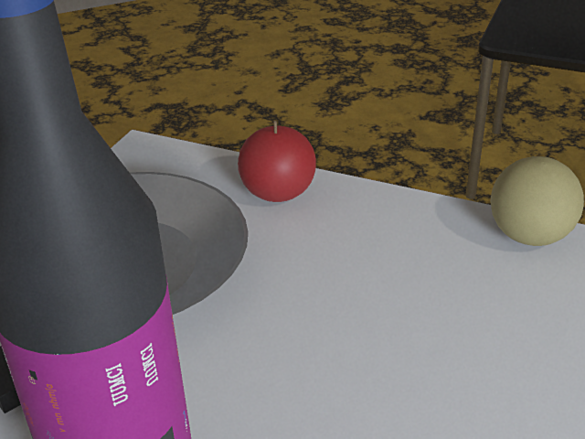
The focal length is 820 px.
Input: nearer the camera? the surface at (x=118, y=393) or the surface at (x=473, y=326)
[A] the surface at (x=473, y=326)
[B] the surface at (x=118, y=393)
Output: B
Input: How far into the scene is the ball at pixel (x=537, y=200), counting from the camera?
[A] 71 inches
[B] 33 inches
[C] 49 inches
[D] 23 inches
Output: D
Input: Nearer to camera: the surface at (x=382, y=231), or the surface at (x=162, y=335)?
[A] the surface at (x=162, y=335)
[B] the surface at (x=382, y=231)
Output: A
Input: How far off is the surface at (x=90, y=393) from whoever took this picture?
[A] 14 inches
[B] 23 inches
[C] 8 inches
Output: A
Input: i need the depth for the surface at (x=517, y=184)
[A] 38 inches
[B] 23 inches
Output: B
Input: Check whether the distance from the camera to the surface at (x=194, y=410) exceeds 30 inches.
[A] No
[B] Yes
Output: A
